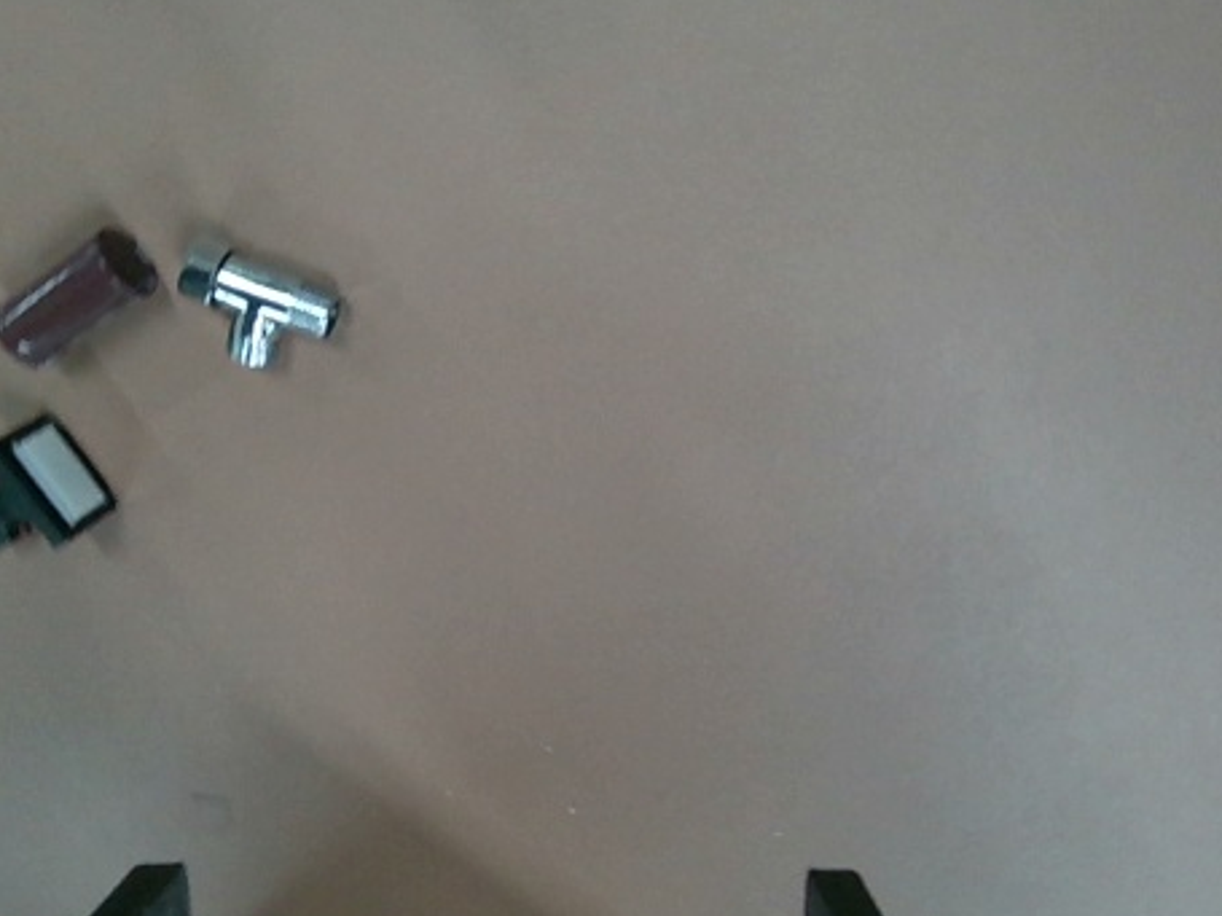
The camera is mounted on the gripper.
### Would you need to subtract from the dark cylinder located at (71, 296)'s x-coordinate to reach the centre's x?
No

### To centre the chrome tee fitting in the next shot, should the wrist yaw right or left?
Left

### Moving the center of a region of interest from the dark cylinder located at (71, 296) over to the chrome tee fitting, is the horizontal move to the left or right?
Right

